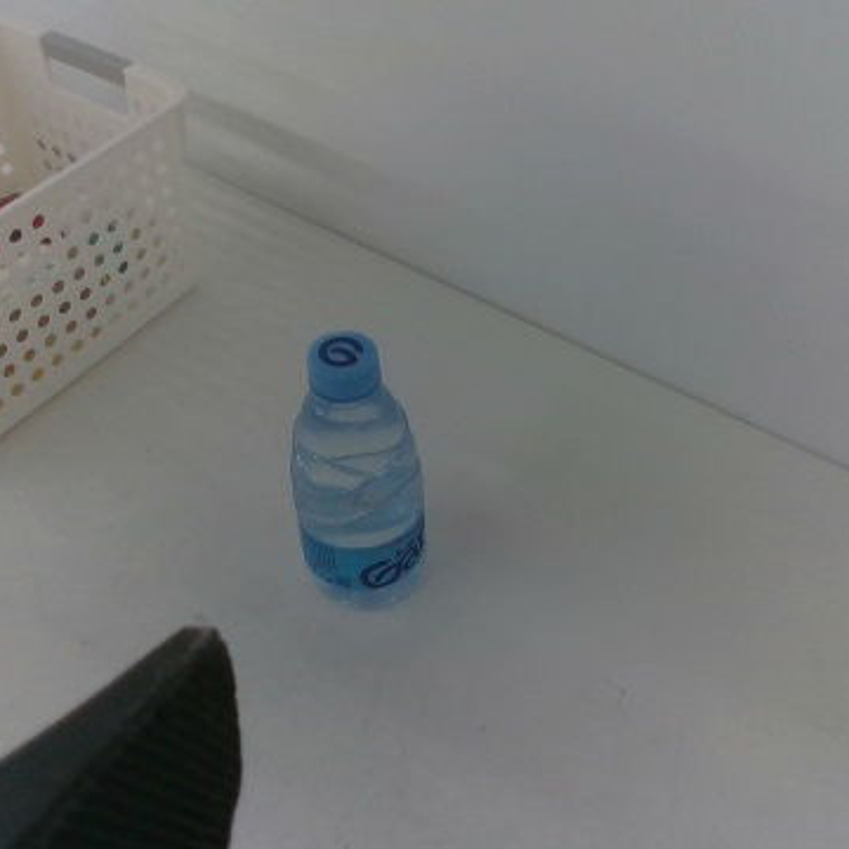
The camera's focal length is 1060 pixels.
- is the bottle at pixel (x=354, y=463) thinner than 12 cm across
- yes
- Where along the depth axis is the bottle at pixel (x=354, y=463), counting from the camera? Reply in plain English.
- It's roughly 48.8 cm from the lens.
